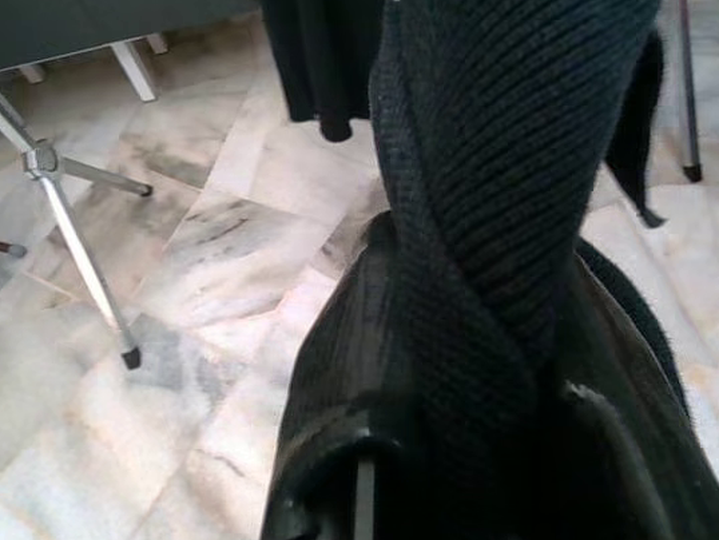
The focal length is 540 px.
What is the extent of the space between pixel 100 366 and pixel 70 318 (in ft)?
0.487

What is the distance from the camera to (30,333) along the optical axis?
1042 mm

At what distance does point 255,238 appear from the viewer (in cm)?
107.6

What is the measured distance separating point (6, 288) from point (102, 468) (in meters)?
0.508

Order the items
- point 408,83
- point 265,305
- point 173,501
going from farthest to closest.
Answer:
point 265,305 → point 173,501 → point 408,83

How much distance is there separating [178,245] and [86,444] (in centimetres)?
40.5

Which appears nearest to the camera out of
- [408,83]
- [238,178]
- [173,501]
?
[408,83]

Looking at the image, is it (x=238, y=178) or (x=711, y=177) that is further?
(x=238, y=178)

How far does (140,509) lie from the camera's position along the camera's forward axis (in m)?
0.804

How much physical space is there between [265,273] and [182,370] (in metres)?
0.224

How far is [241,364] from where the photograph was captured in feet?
2.988

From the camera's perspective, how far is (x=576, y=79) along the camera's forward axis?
5.3 centimetres

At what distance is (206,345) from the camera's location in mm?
948

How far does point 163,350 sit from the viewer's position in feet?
3.145

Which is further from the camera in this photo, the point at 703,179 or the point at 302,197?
the point at 302,197

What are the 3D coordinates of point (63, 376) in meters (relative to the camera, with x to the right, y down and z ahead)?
(-0.518, 0.186, 0.968)

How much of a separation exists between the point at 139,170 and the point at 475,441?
136.2 centimetres

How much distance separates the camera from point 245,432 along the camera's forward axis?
83.9 cm

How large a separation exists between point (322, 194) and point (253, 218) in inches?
5.92

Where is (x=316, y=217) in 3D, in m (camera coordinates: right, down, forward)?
(-0.086, -0.106, 1.078)

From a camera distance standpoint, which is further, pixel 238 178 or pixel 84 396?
pixel 238 178

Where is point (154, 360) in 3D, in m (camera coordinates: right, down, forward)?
(-0.354, 0.155, 0.951)

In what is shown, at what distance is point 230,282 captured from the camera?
1.021 m
